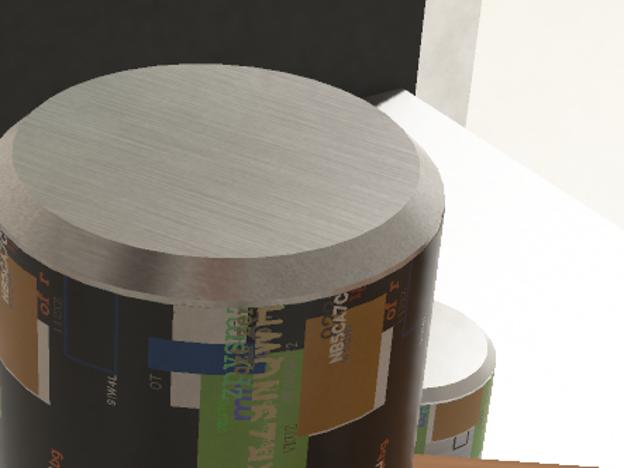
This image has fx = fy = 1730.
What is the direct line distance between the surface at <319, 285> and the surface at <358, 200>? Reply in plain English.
The real-world distance between the surface at <319, 285> and the surface at <358, 200> is approximately 1.8cm.
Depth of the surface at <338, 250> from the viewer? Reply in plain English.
From the look of it, the surface at <338, 250> is 22.7cm from the camera.
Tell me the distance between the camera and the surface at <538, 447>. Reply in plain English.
Measured from the camera, the surface at <538, 447> is 81.2cm away.
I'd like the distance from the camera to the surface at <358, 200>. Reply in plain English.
The depth of the surface at <358, 200> is 23.7cm.
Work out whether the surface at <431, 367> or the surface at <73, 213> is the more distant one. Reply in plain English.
Of the surface at <431, 367> and the surface at <73, 213>, the one farther from the camera is the surface at <431, 367>.
